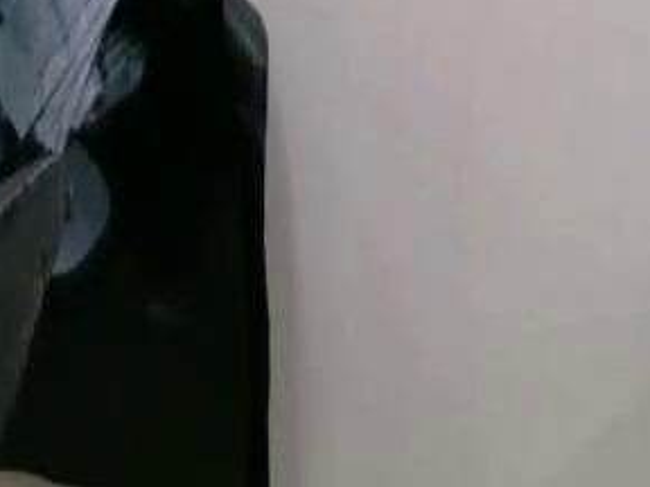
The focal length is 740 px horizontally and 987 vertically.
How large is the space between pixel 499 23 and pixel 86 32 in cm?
25.7

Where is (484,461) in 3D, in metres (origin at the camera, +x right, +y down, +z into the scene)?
(0.112, 0.114, 0.532)

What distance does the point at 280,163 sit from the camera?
496 mm

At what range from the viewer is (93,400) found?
19.66 inches

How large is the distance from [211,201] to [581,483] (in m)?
0.306

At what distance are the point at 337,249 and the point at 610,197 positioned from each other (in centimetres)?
18.3

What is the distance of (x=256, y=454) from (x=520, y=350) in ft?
0.619

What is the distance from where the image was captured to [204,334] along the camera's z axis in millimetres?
459

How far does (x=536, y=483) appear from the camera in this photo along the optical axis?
53.5 cm

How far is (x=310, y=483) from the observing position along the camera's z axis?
544 mm

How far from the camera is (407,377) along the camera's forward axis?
1.710 feet

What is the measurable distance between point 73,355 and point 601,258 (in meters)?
0.360

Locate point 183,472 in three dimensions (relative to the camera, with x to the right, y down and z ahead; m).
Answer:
(-0.094, 0.113, 0.491)

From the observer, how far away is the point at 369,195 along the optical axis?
19.45 inches

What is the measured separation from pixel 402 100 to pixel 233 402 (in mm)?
182

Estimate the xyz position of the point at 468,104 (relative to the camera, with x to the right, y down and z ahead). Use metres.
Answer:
(0.093, -0.069, 0.479)

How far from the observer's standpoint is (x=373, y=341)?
20.34 inches

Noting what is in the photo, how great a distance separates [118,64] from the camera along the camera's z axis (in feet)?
1.245
